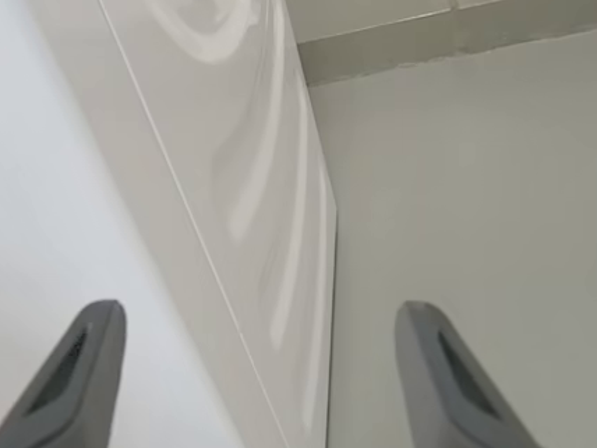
<question>How far into the scene is the point at (x=558, y=13), counting from the camera?</question>
<answer>~0.928 m</answer>
<question>For this image, determine the depth of the point at (x=48, y=60).</question>
<answer>~0.221 m</answer>
<question>How far is the point at (x=321, y=172) from me, looking through this camera?</question>
<answer>~0.714 m</answer>
<question>farther from camera: the point at (x=31, y=267) or the point at (x=57, y=21)?</question>
<answer>the point at (x=31, y=267)</answer>
<question>What's the depth to the point at (x=505, y=279)?</question>
<answer>~0.662 m</answer>
<question>What depth does the camera see the point at (x=173, y=228) at?</question>
<answer>~0.303 m</answer>
